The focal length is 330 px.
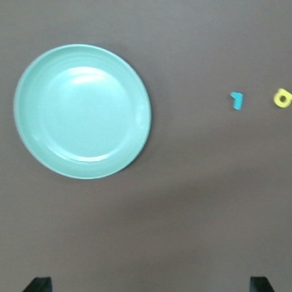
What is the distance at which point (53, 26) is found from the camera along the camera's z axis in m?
0.502

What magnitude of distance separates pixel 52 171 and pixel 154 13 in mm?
289

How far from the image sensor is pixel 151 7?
1.603 feet

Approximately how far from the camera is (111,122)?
51.7 centimetres

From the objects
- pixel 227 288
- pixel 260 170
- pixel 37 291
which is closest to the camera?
pixel 37 291

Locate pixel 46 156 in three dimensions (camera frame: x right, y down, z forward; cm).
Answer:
(-15.1, 1.6, 52.2)

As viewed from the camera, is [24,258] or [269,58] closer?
[269,58]

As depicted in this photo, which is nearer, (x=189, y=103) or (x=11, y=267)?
(x=189, y=103)

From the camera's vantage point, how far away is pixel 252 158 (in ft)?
1.720

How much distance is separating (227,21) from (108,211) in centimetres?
35.0

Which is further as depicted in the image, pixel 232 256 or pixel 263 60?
pixel 232 256

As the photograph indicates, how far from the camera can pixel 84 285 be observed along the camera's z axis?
58.5cm

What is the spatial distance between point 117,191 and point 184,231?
0.430 ft

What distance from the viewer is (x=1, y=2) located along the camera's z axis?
19.68 inches

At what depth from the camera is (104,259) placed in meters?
0.573

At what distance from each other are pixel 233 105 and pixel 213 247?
0.242 metres

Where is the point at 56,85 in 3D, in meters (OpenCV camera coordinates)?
(-0.132, -0.089, 0.511)

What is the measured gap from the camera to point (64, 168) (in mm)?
524

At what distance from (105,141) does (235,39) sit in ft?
0.815

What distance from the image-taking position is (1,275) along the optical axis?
1.935ft

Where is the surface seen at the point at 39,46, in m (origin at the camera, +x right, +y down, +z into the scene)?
(-0.155, -0.147, 0.509)

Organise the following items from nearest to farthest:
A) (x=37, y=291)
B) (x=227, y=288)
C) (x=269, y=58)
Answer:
(x=37, y=291) → (x=269, y=58) → (x=227, y=288)

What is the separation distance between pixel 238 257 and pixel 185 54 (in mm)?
349
